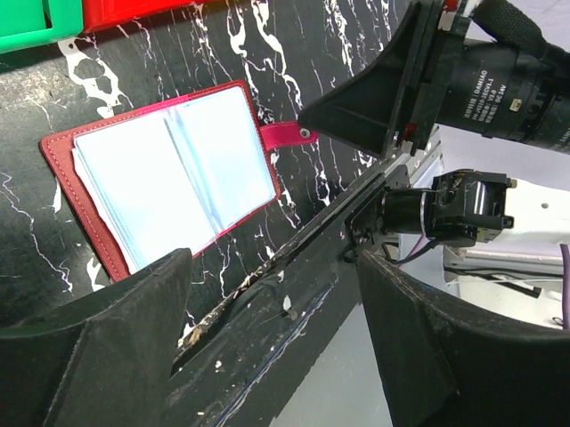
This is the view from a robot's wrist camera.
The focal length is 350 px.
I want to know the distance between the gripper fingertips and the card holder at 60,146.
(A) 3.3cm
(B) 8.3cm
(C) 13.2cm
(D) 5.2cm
C
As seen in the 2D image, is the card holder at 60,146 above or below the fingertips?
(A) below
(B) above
B
